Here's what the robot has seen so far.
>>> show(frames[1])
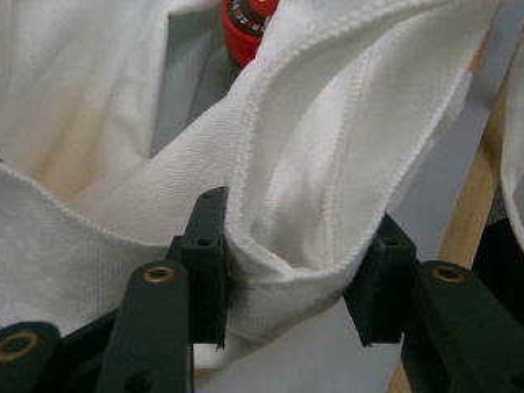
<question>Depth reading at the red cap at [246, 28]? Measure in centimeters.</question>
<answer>~16 cm</answer>
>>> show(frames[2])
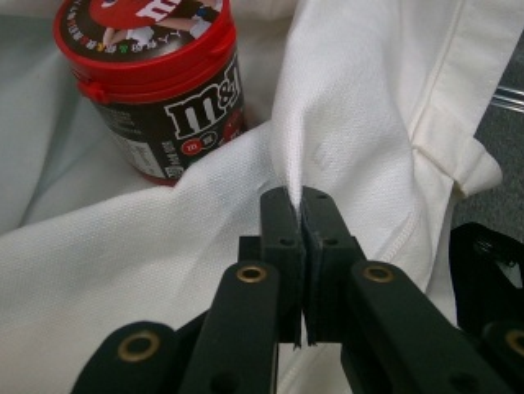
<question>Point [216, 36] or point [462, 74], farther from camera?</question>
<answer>point [462, 74]</answer>
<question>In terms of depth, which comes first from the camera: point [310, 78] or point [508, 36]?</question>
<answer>point [310, 78]</answer>
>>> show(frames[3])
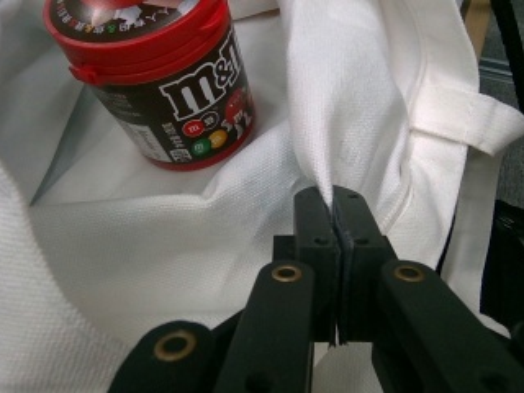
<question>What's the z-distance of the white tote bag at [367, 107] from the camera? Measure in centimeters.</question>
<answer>~13 cm</answer>
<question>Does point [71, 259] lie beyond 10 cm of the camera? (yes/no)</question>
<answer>yes</answer>
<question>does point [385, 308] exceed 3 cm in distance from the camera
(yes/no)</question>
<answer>yes</answer>
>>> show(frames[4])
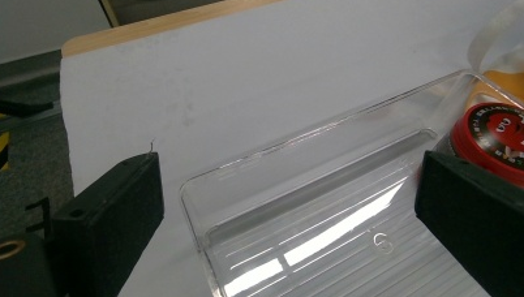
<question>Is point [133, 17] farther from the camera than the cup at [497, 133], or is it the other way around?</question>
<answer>point [133, 17]</answer>
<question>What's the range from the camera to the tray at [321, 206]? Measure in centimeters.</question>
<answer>~25 cm</answer>
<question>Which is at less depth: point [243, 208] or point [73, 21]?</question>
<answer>point [243, 208]</answer>
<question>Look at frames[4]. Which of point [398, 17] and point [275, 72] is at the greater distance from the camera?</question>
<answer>point [398, 17]</answer>
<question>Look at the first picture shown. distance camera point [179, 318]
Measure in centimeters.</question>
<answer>~6 cm</answer>
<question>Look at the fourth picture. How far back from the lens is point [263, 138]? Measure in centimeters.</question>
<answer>~29 cm</answer>
